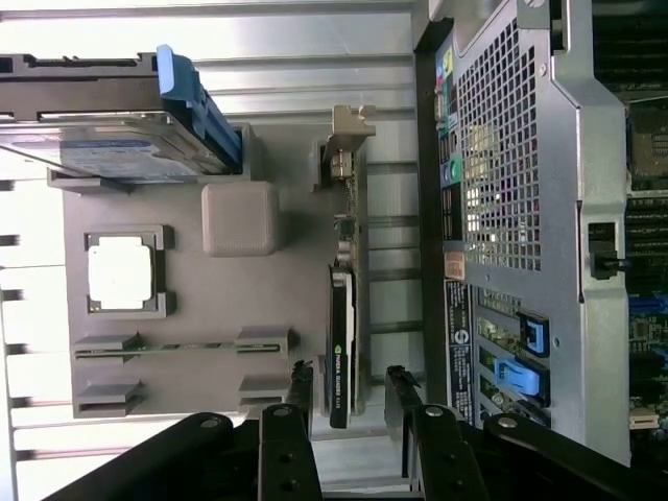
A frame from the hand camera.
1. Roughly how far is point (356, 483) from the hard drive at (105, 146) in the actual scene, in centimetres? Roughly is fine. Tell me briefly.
29 cm
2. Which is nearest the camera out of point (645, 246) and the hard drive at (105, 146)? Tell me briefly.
the hard drive at (105, 146)
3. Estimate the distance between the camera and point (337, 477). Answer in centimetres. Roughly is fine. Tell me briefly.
Close to 31 cm.
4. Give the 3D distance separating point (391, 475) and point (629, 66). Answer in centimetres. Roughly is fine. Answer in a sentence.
My estimate is 35 cm.
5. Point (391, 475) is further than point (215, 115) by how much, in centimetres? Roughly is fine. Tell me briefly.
12 cm farther.
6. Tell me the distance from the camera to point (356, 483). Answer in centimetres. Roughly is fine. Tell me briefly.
31 cm or so.
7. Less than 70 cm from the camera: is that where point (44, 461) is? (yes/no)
Yes
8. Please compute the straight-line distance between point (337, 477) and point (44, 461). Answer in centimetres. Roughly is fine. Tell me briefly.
About 22 cm, straight-line.
